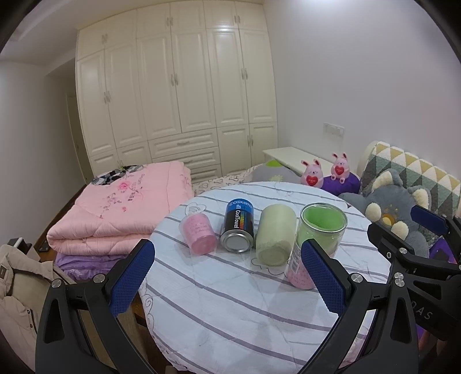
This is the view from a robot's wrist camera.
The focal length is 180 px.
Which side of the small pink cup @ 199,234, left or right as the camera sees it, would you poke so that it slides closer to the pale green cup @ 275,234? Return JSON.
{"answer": "left"}

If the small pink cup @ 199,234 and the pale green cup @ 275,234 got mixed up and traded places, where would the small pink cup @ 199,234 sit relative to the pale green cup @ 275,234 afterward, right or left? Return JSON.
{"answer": "right"}

